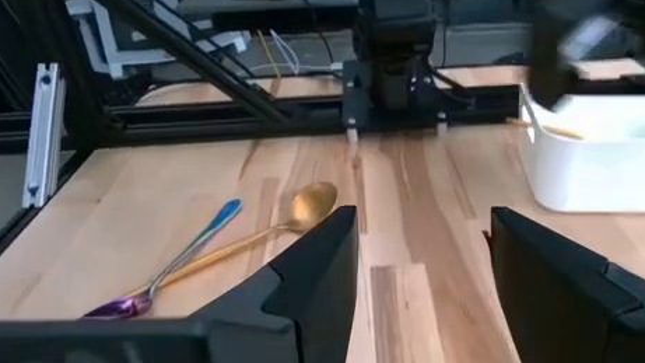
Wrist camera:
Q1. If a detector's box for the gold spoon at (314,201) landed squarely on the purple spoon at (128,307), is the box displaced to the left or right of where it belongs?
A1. Left

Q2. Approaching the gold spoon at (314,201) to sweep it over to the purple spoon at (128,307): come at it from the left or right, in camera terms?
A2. Right

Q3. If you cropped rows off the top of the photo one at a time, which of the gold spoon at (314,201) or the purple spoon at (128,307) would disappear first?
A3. The gold spoon

